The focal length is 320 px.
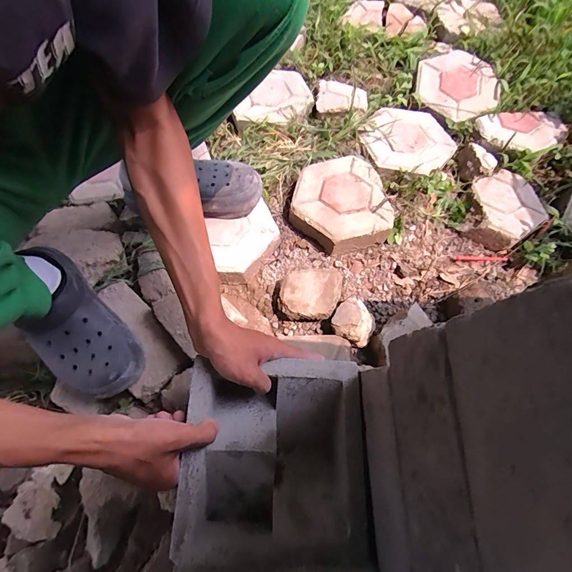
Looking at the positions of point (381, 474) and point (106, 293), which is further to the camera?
point (106, 293)

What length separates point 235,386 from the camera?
416 mm

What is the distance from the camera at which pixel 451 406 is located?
0.186m

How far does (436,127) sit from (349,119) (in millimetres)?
208

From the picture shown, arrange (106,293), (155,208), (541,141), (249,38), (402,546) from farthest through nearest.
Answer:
(541,141)
(106,293)
(155,208)
(249,38)
(402,546)

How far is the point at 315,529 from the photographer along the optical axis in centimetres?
33.5

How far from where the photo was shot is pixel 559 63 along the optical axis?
2.612 ft

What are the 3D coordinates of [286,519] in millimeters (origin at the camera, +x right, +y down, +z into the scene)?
(1, 249, 343)

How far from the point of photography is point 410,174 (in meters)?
0.667

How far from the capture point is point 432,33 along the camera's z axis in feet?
2.786

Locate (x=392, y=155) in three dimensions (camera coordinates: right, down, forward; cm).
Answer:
(22.8, -27.8, 68.6)

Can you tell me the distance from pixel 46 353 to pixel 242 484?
1.095 ft

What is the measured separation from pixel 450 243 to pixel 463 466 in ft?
1.841

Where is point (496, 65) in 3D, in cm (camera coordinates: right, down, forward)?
(50.9, -53.4, 77.8)

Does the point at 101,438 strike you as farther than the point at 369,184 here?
No

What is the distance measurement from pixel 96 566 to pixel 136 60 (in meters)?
0.613

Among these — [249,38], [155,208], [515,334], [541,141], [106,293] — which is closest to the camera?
[515,334]

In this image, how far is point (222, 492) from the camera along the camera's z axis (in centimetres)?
35.8

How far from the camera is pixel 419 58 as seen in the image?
2.655ft

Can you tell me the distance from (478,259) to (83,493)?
0.763 meters

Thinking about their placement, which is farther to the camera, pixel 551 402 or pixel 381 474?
pixel 381 474

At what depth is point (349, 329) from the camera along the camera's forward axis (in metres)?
0.520

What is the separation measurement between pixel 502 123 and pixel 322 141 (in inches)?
16.18
